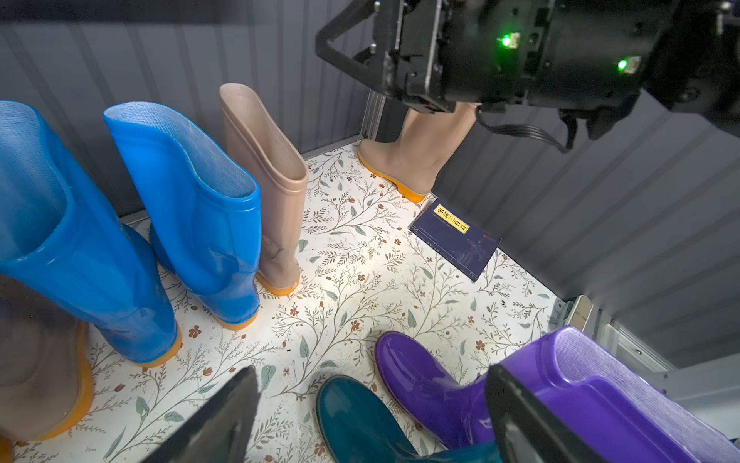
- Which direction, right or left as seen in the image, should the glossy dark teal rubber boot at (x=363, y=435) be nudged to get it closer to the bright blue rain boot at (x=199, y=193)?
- left
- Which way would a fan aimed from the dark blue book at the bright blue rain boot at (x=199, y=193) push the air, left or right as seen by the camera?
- left
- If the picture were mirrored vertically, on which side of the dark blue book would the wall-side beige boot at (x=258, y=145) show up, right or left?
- left
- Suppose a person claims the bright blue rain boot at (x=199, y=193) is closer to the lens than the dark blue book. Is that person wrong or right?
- right
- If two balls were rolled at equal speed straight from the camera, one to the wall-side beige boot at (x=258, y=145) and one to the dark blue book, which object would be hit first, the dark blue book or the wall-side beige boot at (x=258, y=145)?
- the wall-side beige boot
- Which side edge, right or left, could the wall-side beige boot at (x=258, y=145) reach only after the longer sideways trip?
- right
